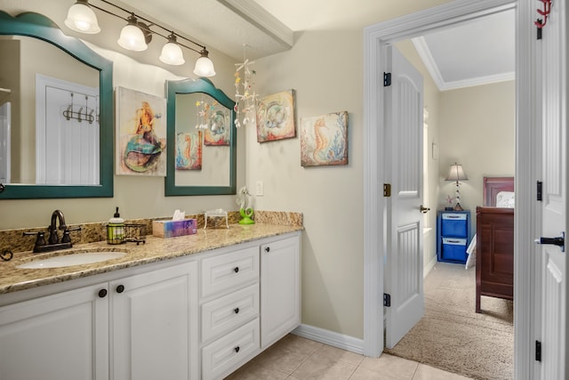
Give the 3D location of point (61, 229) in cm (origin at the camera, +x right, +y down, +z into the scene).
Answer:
(-109, 19, 152)

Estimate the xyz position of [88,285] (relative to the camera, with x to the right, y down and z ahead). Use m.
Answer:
(-0.72, 0.35, 1.13)

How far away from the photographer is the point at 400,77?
2.35 metres

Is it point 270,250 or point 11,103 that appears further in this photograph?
point 270,250

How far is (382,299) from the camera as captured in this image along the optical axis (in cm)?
218

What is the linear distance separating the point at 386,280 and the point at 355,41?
1.71 m

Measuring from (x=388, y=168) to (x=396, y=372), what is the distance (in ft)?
4.33

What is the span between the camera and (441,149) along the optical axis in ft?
17.6

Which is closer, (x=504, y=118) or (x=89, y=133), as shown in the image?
(x=89, y=133)

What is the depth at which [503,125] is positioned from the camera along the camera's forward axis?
4.89m

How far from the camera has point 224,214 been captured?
2.30 meters

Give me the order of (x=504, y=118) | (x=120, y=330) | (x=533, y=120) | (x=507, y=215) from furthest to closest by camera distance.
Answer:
1. (x=504, y=118)
2. (x=507, y=215)
3. (x=533, y=120)
4. (x=120, y=330)

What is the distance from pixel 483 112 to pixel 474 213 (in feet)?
5.36

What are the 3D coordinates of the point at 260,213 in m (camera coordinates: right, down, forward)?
(-0.20, 0.19, 2.61)

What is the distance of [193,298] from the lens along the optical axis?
1.54 metres

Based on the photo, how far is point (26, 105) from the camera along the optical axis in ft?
4.80

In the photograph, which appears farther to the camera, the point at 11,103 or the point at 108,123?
the point at 108,123

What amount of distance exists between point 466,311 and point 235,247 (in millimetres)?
2449

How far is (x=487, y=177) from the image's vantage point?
4.96 meters

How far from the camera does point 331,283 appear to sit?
2.30m

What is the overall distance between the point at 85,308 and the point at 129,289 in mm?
165

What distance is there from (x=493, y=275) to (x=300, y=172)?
2072 millimetres

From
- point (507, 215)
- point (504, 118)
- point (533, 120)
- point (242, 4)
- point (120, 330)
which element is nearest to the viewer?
point (120, 330)
